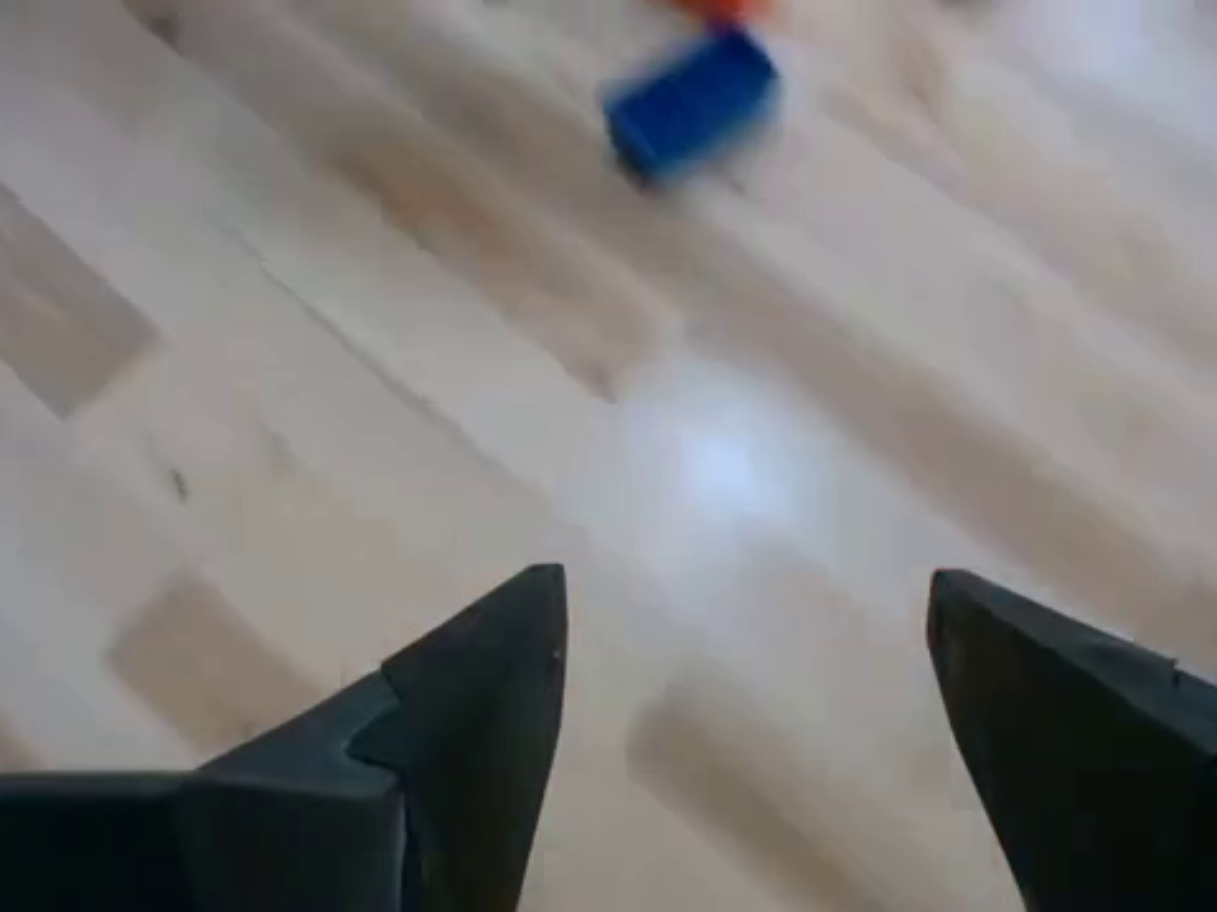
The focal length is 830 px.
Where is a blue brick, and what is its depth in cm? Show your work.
Location: (689, 107)
Edge pixels: (618, 151), (768, 61)
Apparent size = √((768 - 618)² + (151 - 61)²) = 175 px
Physical size ≈ 6.8 cm
Distance = focal length · physical size / apparent size = 830 · 6.8 / 175 = 32.3 cm
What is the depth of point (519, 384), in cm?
30.3
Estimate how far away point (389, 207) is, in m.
0.323
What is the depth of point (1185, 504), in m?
0.292
